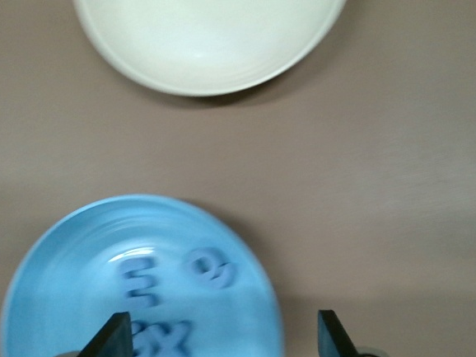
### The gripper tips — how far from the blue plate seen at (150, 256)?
10.3 cm

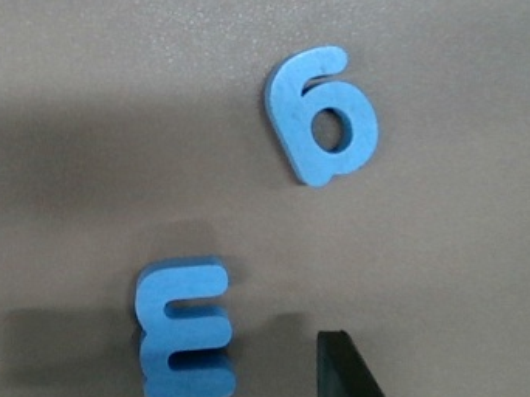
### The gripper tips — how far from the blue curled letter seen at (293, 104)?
7.6 cm

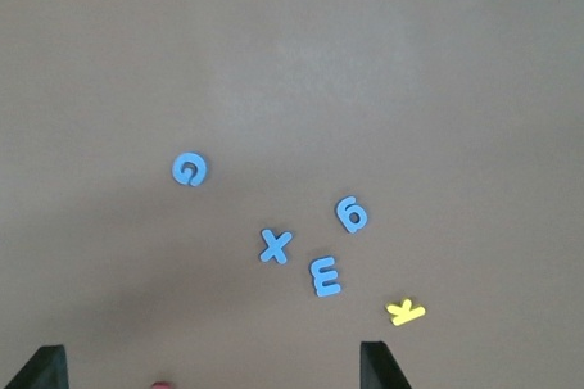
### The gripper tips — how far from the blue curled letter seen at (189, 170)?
33.2 cm

